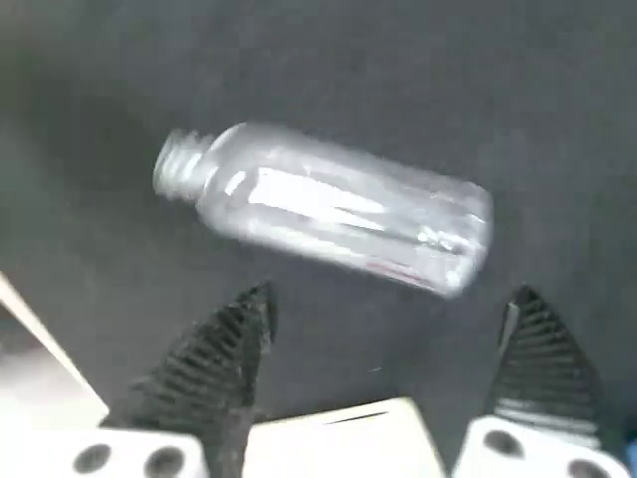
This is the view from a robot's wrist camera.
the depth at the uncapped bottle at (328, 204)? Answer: The camera is 18.4 cm from the uncapped bottle at (328, 204).
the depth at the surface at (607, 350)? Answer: The camera is 21.0 cm from the surface at (607, 350).
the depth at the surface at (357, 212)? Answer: The camera is 18.5 cm from the surface at (357, 212).
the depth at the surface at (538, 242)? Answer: The camera is 18.8 cm from the surface at (538, 242).
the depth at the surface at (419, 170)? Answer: The camera is 17.6 cm from the surface at (419, 170).
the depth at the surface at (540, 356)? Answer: The camera is 9.4 cm from the surface at (540, 356).
